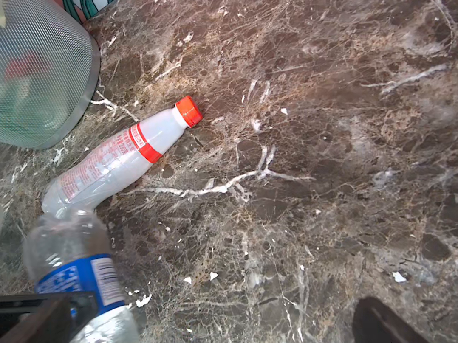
> left or right: which way does the milky white plastic bottle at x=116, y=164 go to reach the red cap at x=186, y=107?
Right
> Is the width of the milky white plastic bottle smaller than 80 millimetres? Yes or no?
Yes
> Down or up in the picture: which way must the red cap at x=186, y=107 go to end up at the milky white plastic bottle?
Down
